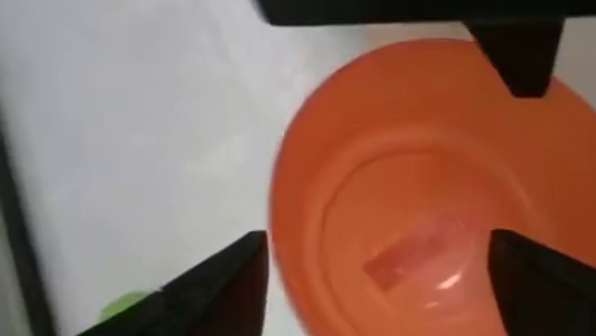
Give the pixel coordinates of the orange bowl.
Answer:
(451, 254)

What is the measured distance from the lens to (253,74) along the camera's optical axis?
42.9 cm

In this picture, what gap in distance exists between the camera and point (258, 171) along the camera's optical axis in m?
0.417

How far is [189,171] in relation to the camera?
440 mm

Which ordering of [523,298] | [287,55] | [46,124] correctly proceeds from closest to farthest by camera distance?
[523,298] → [287,55] → [46,124]

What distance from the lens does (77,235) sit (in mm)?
473

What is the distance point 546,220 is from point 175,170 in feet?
1.164

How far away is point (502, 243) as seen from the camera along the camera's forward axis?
0.314 ft

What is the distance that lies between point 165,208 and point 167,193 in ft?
0.044

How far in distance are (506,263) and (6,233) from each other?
504mm

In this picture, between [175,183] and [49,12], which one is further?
[49,12]

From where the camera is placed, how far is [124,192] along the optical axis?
0.462m

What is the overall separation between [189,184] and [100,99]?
134 millimetres

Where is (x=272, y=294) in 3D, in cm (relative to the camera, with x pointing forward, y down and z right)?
(40.0, 10.5, -2.0)

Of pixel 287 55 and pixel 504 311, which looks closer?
pixel 504 311

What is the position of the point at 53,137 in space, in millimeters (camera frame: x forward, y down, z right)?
(498, -30, -244)

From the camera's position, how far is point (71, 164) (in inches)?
19.14

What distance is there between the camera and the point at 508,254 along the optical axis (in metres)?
0.091
